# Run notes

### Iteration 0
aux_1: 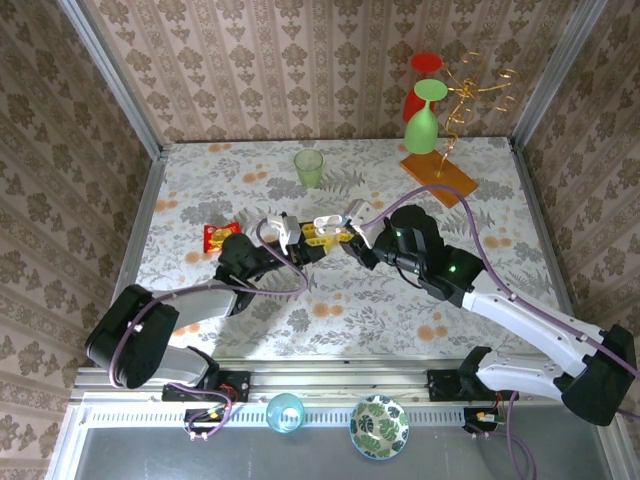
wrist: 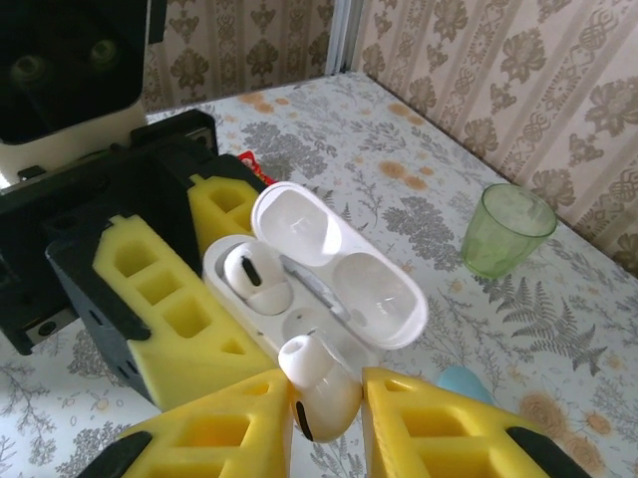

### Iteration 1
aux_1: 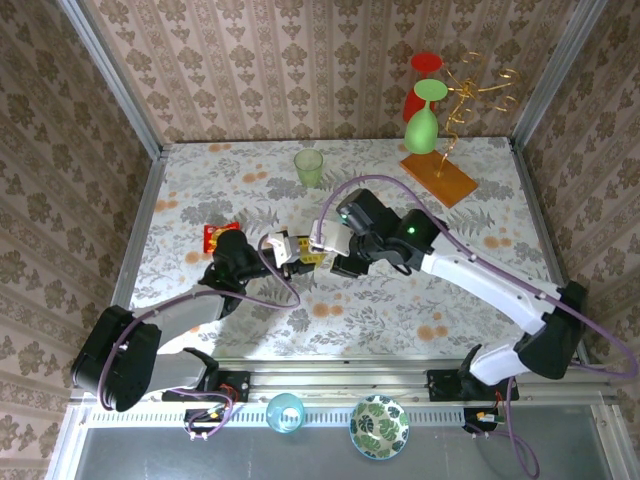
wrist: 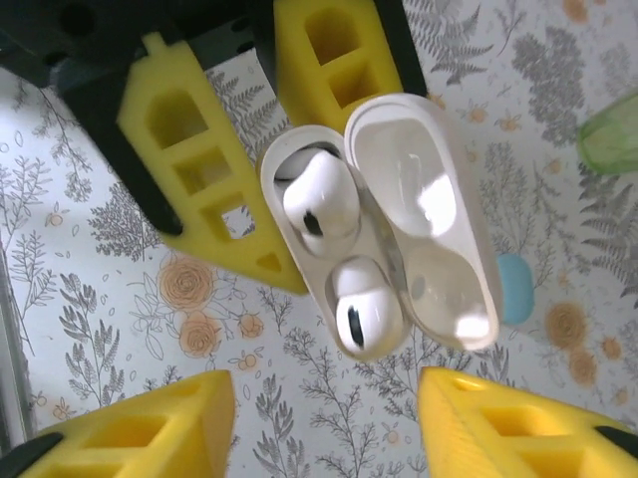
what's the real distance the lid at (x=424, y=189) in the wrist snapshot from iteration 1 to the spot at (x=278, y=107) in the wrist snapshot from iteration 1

27.2 centimetres

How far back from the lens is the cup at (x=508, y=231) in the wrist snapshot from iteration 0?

39.8 centimetres

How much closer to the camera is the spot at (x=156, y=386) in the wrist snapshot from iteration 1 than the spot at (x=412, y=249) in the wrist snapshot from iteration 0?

21.0 centimetres

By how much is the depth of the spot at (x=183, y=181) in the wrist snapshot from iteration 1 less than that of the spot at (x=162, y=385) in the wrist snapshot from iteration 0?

2.3 centimetres

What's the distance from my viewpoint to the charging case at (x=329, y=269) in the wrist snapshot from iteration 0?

11.0 centimetres

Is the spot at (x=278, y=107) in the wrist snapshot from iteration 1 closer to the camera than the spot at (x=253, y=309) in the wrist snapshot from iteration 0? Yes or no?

No

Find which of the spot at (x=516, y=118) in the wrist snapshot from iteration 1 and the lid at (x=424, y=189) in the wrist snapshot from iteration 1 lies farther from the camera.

The spot at (x=516, y=118) in the wrist snapshot from iteration 1

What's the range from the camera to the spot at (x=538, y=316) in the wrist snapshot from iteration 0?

44.4 centimetres

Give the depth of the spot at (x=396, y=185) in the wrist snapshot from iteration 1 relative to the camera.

8.0 centimetres

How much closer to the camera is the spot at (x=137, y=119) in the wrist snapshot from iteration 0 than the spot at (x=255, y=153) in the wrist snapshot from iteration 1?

17.0 centimetres

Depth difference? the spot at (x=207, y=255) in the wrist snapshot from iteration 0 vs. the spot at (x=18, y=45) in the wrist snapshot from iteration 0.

2.8 centimetres

